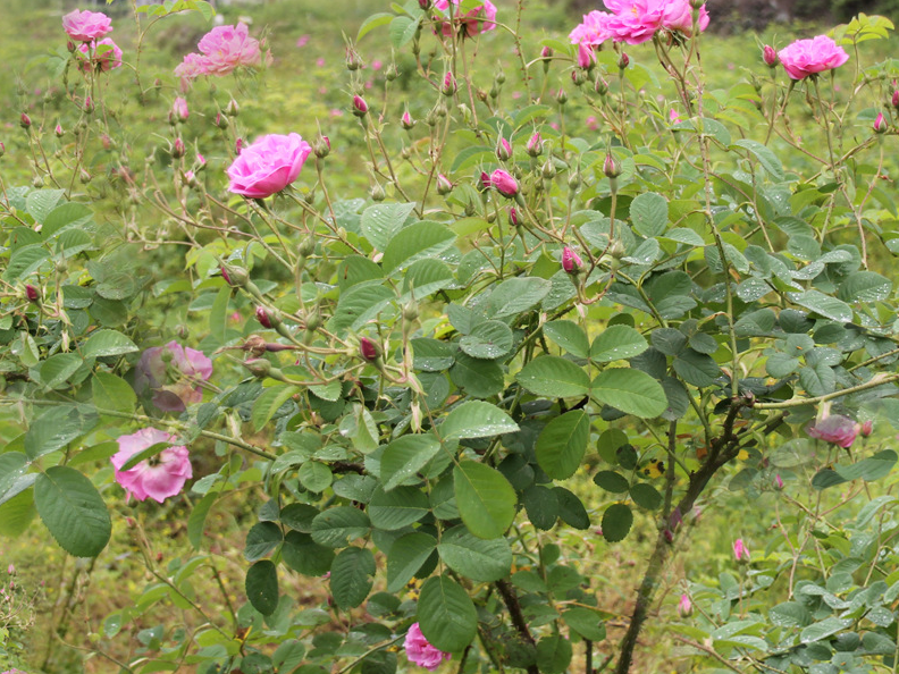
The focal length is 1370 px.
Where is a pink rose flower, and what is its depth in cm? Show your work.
Pixel: (649, 7)
Edges: (604, 3), (705, 7)
Span in pixels = sqrt((705 - 604)^2 + (7 - 3)^2) = 101 px
True span: about 6.4 cm
Depth = focal length * true span / span in pixels = 1370 * 6.4 / 101 = 86.8 cm
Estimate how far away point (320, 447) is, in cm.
84.8
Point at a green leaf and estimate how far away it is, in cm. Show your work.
Pixel: (73, 511)
Edges: (47, 470), (98, 554)
Span in pixels = sqrt((98 - 47)^2 + (554 - 470)^2) = 98 px
True span: about 6.0 cm
Depth = focal length * true span / span in pixels = 1370 * 6.0 / 98 = 83.9 cm
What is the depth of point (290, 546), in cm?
85.3
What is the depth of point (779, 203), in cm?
86.6
